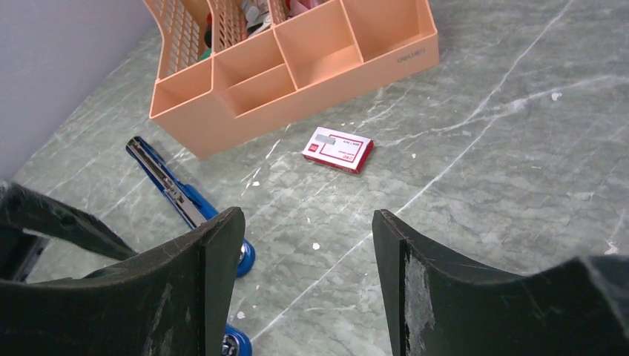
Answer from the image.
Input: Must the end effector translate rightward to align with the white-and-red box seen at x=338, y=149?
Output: yep
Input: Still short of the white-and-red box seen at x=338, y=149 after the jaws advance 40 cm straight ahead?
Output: nope
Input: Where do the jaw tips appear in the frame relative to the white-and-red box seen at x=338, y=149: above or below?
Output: below
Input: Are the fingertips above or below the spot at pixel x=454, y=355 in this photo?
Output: above
